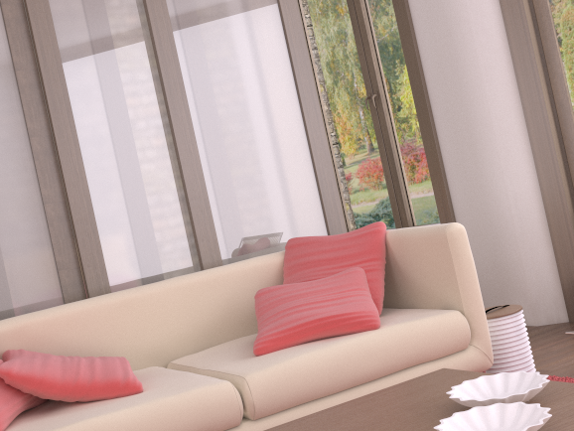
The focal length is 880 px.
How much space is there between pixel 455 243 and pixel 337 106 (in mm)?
3551

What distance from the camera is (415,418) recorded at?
2.20 metres

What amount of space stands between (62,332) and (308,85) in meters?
1.76

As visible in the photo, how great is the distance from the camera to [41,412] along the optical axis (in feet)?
9.97

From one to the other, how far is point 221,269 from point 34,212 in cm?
86

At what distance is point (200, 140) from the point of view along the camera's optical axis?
13.5 ft

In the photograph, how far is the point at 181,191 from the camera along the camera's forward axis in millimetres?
4106

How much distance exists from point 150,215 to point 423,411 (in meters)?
2.08

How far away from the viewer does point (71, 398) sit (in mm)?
2993

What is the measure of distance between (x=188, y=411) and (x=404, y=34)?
128 inches

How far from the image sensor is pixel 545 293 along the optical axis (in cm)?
491

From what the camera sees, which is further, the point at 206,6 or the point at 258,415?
the point at 206,6

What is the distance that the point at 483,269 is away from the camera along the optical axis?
17.2 ft

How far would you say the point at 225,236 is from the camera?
13.6 ft

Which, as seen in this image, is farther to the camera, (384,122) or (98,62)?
(384,122)

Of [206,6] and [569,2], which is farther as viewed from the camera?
[569,2]

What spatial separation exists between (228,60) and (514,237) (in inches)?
75.7

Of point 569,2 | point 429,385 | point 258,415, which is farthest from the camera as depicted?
point 569,2

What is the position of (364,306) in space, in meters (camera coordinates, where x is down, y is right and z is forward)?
(0.34, 0.29, 3.35)

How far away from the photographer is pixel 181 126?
13.3 ft

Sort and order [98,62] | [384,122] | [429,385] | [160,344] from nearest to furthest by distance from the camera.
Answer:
[429,385], [160,344], [98,62], [384,122]

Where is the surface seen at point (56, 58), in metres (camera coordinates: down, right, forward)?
(-0.70, -1.03, 3.86)

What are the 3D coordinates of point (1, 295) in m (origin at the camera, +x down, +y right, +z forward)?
(0.34, -1.22, 3.73)
